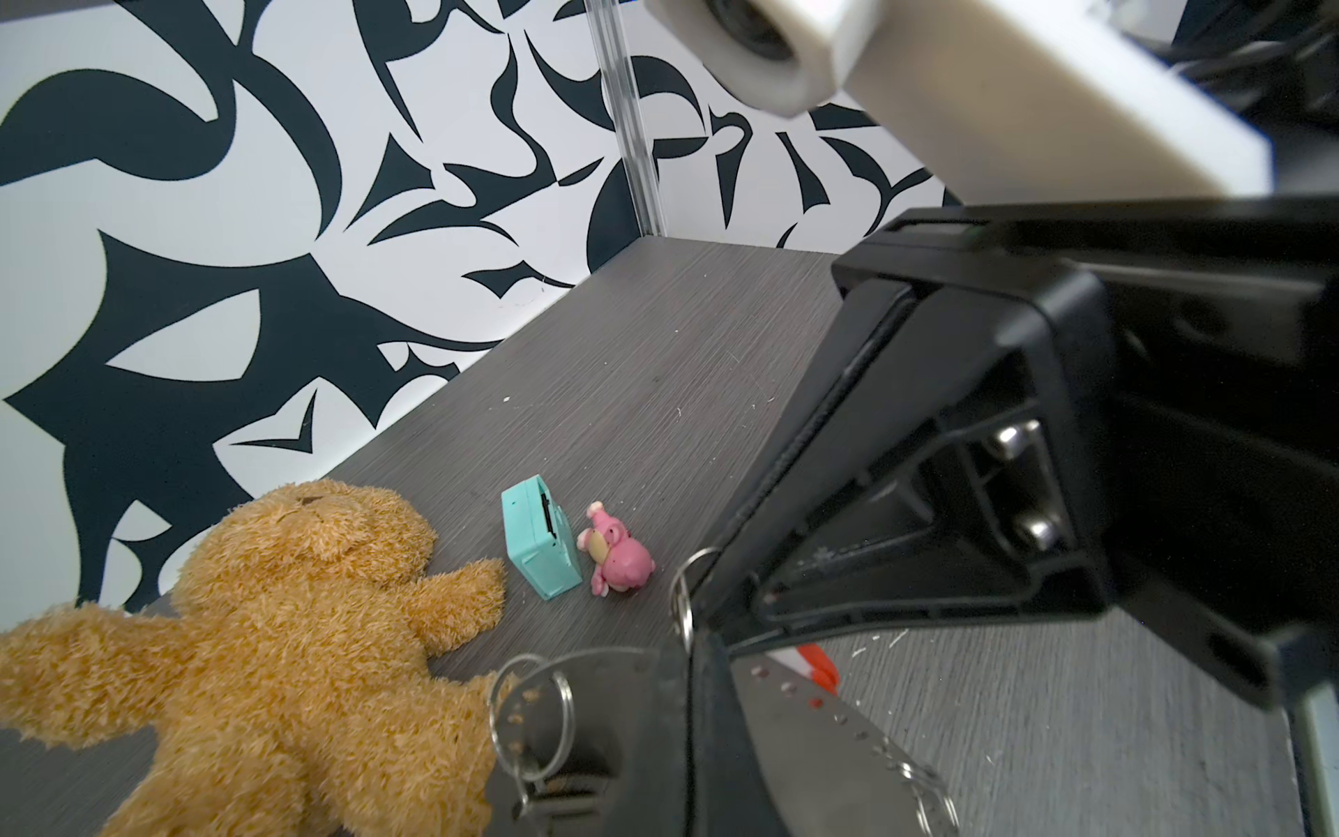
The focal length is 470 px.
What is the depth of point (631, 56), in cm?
71.0
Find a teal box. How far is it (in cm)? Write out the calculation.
Position in the image: (541, 547)
Opposite edges: (512, 487), (564, 590)
Apparent size = sqrt((564 - 512)^2 + (590 - 487)^2) = 115 px
Real size ≈ 7.9 cm
Distance = focal length * real size / apparent size = 470 * 7.9 / 115 = 32.3 cm
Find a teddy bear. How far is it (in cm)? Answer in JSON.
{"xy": [309, 725], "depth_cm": 23.4}
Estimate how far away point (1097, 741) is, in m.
0.227
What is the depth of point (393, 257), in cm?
54.9
